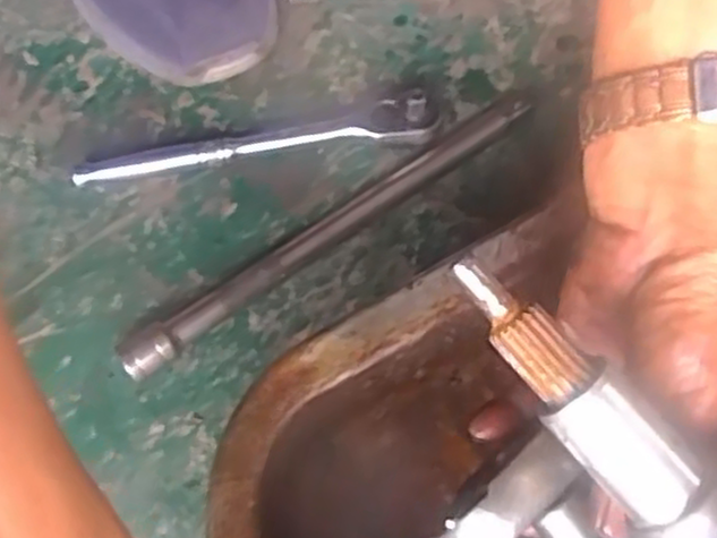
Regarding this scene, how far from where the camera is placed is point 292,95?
1.508 ft

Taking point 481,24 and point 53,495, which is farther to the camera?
point 481,24

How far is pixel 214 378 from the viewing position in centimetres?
41.9

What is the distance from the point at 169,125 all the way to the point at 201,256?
0.077 m

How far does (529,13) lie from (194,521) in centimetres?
32.9

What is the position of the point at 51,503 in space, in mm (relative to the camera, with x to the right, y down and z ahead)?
(-84, 64, 229)

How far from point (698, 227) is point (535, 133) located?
0.194 m

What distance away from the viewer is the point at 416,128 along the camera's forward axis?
43.8 centimetres

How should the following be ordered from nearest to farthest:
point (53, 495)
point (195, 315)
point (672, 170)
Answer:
point (53, 495) → point (672, 170) → point (195, 315)

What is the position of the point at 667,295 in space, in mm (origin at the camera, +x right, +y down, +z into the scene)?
(98, 8, 275)

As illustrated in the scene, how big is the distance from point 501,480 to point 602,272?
0.079m

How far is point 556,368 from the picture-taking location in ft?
0.824

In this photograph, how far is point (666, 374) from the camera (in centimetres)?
27.6

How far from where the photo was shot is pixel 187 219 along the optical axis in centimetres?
44.2

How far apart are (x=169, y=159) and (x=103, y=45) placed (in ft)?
0.276

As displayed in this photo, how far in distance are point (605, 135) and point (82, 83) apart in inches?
11.60

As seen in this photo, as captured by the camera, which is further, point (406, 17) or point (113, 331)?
point (406, 17)

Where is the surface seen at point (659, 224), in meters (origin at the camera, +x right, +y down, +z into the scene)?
(0.098, -0.015, 0.281)

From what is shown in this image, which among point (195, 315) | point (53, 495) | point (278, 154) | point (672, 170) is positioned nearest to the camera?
point (53, 495)

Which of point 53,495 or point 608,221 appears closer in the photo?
point 53,495

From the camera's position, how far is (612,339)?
301 millimetres

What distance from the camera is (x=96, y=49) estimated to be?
459 mm

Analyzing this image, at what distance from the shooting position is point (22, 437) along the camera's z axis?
0.751 feet
